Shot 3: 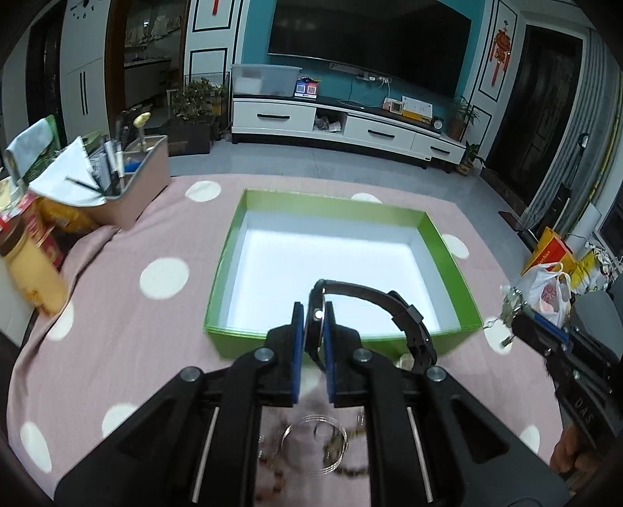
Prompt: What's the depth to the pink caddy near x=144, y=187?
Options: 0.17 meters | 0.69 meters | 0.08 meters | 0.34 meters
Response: 0.34 meters

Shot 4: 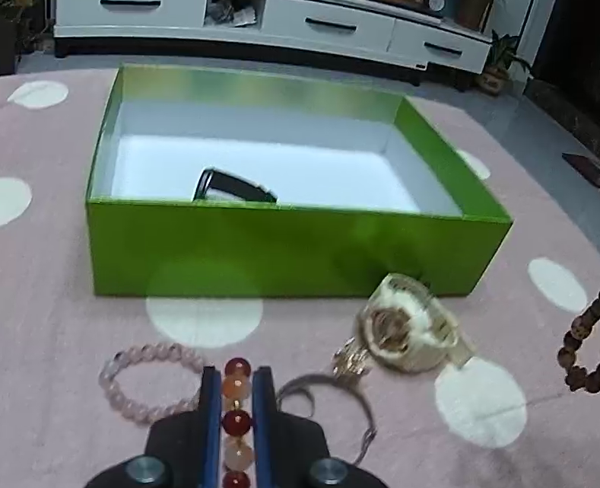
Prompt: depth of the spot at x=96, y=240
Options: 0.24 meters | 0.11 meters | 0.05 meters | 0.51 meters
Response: 0.24 meters

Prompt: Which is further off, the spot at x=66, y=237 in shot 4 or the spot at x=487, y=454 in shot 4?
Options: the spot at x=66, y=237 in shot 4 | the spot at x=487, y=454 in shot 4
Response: the spot at x=66, y=237 in shot 4

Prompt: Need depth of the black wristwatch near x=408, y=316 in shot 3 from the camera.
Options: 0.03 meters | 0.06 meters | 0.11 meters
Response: 0.11 meters

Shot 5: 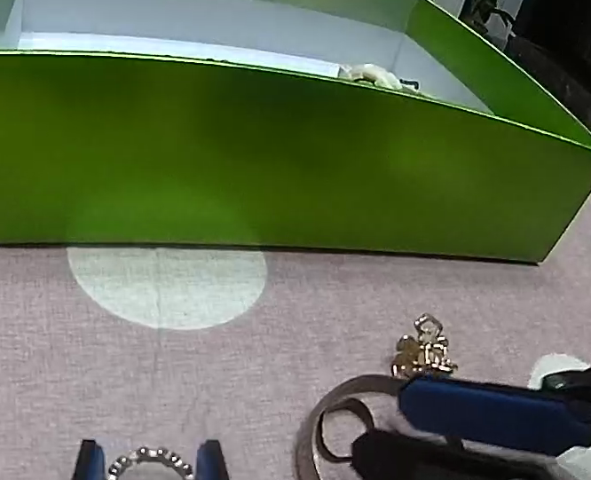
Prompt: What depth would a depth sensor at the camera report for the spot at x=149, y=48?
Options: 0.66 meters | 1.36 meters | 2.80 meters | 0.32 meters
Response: 0.32 meters

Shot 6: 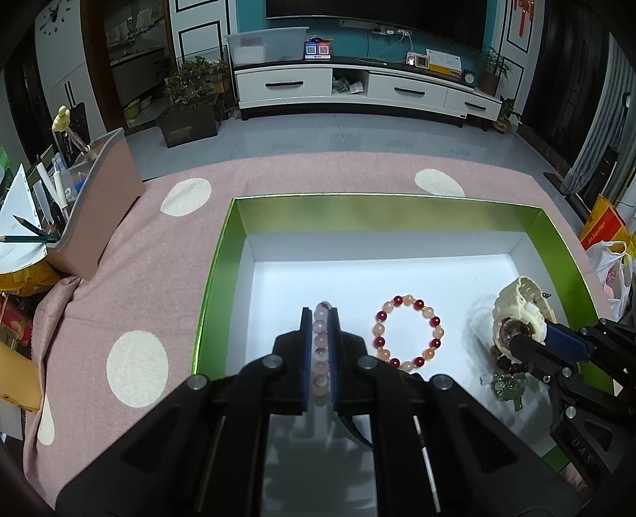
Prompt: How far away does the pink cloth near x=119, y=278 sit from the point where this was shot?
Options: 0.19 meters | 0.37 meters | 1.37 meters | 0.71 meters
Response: 0.19 meters

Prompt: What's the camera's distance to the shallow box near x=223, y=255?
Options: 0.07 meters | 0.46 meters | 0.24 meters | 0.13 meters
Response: 0.13 meters

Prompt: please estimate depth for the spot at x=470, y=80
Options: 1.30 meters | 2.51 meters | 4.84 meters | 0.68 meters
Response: 1.30 meters

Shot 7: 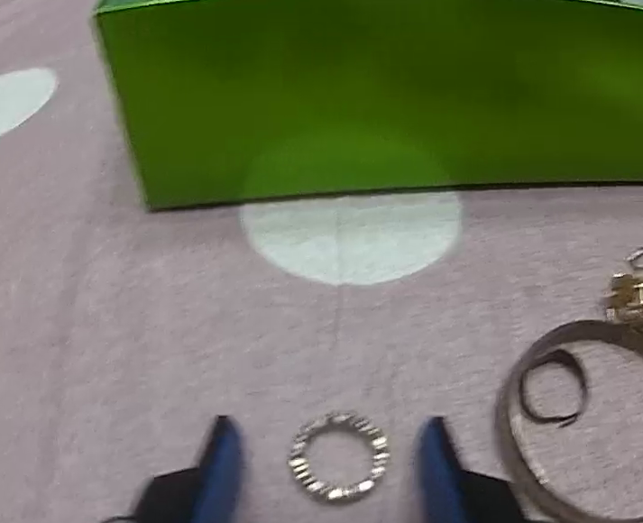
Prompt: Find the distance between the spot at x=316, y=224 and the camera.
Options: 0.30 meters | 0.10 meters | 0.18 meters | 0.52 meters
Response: 0.18 meters

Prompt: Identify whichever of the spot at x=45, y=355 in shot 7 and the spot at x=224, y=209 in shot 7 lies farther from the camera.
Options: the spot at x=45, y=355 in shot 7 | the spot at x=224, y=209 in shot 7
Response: the spot at x=224, y=209 in shot 7

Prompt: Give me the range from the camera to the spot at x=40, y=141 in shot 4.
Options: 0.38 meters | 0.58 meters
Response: 0.38 meters

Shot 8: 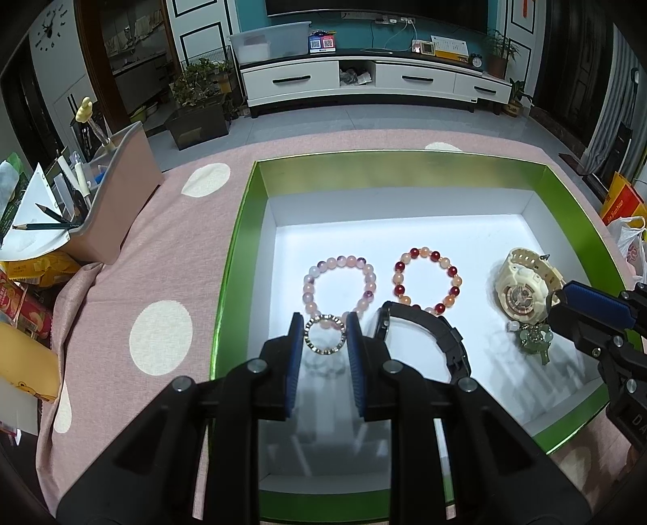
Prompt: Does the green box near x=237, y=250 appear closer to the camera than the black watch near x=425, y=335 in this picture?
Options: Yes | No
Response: Yes

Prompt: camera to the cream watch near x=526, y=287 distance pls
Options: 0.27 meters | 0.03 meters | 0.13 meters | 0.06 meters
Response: 0.13 meters

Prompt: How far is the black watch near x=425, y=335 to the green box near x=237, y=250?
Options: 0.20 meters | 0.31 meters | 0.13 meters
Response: 0.13 meters

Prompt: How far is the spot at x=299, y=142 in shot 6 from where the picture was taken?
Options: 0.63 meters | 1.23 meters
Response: 1.23 meters

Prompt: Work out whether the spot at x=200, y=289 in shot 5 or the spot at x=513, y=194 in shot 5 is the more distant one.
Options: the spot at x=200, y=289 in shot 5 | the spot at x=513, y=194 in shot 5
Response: the spot at x=513, y=194 in shot 5

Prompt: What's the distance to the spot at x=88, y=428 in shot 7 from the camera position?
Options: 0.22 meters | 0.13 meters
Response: 0.13 meters

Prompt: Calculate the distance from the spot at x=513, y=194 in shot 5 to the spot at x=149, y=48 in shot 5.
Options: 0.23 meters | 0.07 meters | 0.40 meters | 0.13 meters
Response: 0.23 meters

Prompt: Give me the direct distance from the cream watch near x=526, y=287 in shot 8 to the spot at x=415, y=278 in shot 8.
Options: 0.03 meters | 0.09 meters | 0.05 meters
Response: 0.09 meters

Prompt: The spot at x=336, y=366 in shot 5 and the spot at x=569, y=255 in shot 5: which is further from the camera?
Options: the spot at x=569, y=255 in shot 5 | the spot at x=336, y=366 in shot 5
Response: the spot at x=569, y=255 in shot 5

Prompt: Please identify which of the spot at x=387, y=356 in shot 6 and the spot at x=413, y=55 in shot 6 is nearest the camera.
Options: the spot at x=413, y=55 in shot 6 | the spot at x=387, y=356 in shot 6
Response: the spot at x=387, y=356 in shot 6

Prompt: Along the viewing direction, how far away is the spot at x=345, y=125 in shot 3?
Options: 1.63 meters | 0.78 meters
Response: 1.63 meters

